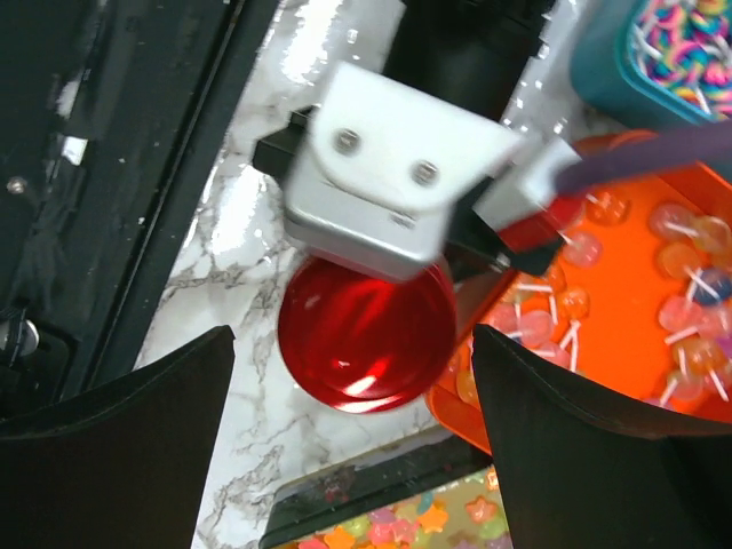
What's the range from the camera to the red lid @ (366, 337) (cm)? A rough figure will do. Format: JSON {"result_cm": 15}
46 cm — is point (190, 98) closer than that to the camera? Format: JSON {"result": true}
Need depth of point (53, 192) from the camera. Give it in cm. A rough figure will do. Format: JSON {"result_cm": 27}
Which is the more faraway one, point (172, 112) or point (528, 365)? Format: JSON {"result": "point (172, 112)"}
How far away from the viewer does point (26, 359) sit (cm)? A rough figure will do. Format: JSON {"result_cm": 30}
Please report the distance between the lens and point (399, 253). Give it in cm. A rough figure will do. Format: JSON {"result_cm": 11}
